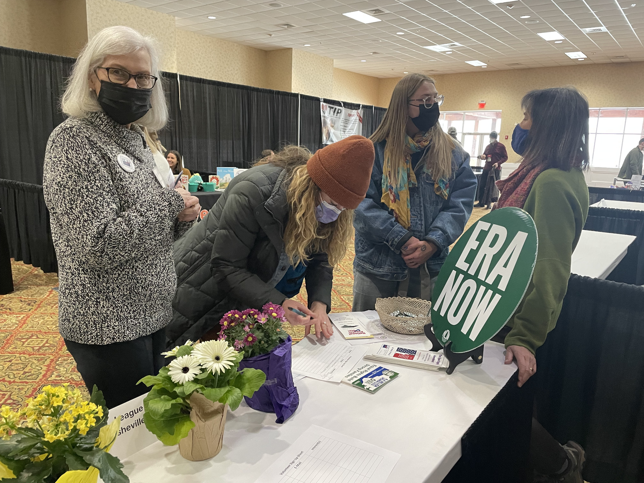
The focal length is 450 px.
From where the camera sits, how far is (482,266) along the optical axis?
1193 mm

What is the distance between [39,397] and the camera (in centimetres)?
61

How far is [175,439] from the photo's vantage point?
79 centimetres

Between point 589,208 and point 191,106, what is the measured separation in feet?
21.9

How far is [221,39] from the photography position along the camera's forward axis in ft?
35.2

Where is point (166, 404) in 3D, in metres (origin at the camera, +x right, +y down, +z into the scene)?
(-0.27, 0.28, 0.77)

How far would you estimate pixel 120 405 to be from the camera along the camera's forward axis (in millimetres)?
886

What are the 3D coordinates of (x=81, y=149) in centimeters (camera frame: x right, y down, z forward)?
(-56, -21, 105)

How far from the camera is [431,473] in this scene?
33.0 inches

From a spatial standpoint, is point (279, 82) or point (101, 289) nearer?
point (101, 289)

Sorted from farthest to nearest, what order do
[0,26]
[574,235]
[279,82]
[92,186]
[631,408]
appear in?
1. [279,82]
2. [0,26]
3. [631,408]
4. [574,235]
5. [92,186]

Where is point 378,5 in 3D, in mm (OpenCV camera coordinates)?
(939, -3937, 7492)

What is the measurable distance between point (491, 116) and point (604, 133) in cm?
340

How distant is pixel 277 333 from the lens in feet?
3.26

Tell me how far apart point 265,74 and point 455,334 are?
12.0 meters

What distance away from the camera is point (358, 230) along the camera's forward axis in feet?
6.11

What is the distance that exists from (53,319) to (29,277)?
52.7 inches

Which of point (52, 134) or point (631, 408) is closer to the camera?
point (52, 134)

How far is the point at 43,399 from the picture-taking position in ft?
2.02

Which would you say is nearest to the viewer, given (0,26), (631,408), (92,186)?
(92,186)

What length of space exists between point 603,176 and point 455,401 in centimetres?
1476

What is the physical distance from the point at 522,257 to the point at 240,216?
29.3 inches

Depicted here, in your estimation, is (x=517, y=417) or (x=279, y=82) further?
(x=279, y=82)
